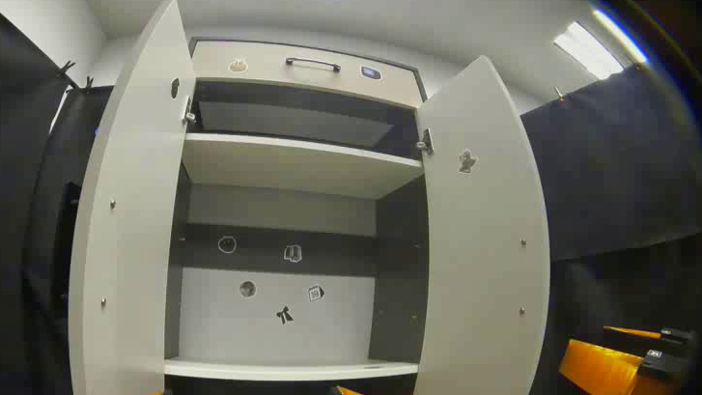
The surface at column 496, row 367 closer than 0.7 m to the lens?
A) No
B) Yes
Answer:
B)
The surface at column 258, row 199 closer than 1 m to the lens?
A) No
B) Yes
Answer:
B)
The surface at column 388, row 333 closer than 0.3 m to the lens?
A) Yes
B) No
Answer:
B)
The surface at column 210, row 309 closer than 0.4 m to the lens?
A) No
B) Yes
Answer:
A)
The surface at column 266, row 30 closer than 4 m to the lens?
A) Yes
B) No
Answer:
A)
